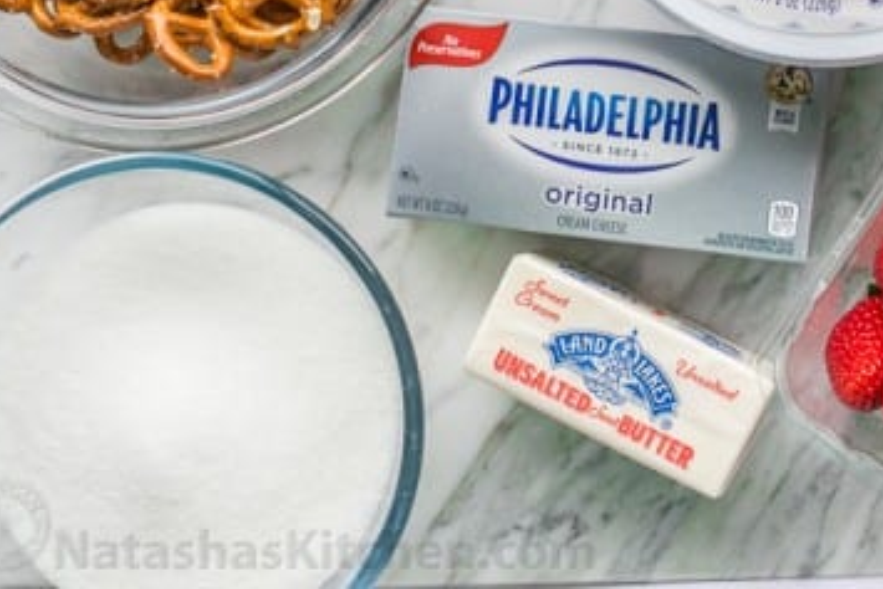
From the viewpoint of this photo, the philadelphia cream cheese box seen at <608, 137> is 82.4 cm away.
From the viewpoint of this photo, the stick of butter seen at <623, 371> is 81.5 cm away.
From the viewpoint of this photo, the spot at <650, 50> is 82.3 cm away.
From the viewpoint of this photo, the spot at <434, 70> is 82.6 cm away.
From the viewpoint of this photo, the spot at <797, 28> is 78.4 cm away.
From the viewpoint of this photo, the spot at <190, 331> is 81.9 cm away.
